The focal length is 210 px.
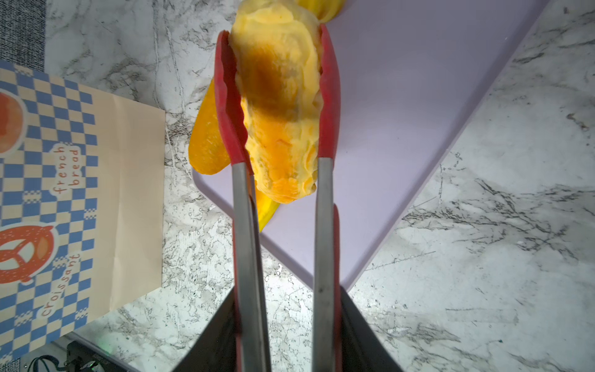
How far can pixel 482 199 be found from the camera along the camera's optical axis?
20.7cm

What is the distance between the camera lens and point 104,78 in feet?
1.303

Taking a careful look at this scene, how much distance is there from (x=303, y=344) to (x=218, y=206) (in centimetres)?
20.7

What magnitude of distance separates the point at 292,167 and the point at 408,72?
7.29 inches

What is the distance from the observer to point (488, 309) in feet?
0.676

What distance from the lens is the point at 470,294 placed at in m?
0.211

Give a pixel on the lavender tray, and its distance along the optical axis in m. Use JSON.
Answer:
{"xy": [402, 112], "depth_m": 0.226}

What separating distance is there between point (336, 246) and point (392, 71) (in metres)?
0.226

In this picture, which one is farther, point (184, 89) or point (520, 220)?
point (184, 89)

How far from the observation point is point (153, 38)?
355 mm

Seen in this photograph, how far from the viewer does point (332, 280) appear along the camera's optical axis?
72 mm

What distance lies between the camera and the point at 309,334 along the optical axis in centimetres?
26.7

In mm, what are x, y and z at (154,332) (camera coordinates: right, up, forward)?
(-233, -249, 360)

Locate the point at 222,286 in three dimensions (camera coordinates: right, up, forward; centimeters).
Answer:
(-10.0, -15.1, 31.2)

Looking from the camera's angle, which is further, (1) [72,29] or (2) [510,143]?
(1) [72,29]

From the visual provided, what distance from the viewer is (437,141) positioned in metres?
0.216

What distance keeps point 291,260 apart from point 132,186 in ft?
0.795

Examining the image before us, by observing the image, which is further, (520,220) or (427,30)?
(427,30)
